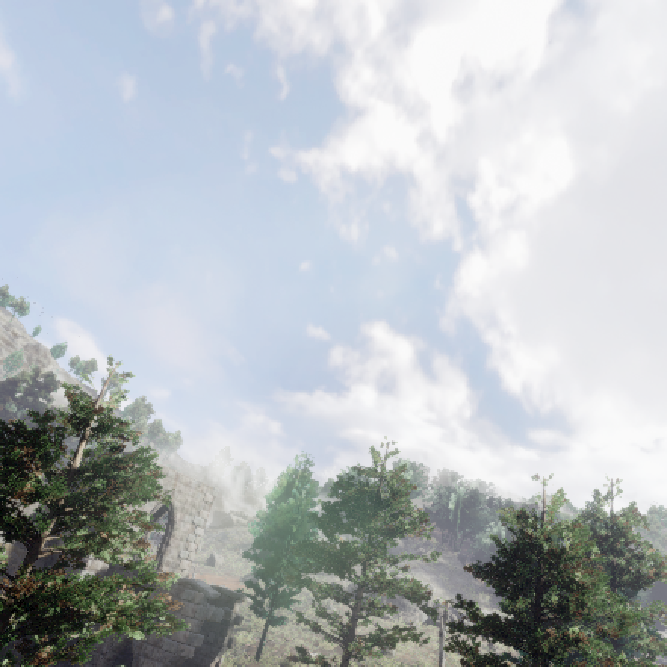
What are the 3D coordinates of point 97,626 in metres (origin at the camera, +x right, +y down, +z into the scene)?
(-9.50, 12.11, 20.29)

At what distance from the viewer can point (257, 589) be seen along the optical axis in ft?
85.5

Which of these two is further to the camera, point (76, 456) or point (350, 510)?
point (350, 510)

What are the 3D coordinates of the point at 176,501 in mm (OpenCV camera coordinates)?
(-7801, 8661, 24966)

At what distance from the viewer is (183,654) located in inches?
699

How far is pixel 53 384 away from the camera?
54.5m

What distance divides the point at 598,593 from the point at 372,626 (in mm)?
31198

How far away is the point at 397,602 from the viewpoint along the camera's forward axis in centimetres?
4709

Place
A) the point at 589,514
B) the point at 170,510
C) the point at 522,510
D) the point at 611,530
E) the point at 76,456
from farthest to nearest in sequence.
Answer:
the point at 170,510 → the point at 589,514 → the point at 611,530 → the point at 522,510 → the point at 76,456

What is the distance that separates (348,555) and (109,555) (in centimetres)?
1380

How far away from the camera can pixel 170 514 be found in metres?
24.8

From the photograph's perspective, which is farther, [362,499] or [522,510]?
[362,499]

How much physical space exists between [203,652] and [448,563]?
62.0 meters

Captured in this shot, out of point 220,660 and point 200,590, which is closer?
point 200,590

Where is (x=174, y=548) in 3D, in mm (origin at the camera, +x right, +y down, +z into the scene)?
(-7808, 10935, 24714)

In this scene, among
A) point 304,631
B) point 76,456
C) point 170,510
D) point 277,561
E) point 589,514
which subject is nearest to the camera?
point 76,456

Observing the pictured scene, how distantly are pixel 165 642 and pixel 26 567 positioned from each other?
12.1 metres

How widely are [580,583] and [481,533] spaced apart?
240 ft

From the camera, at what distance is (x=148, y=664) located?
1822 centimetres

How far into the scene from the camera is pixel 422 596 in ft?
63.4

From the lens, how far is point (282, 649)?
28.1 meters

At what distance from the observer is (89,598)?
31.6 ft

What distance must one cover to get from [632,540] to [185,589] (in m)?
19.0
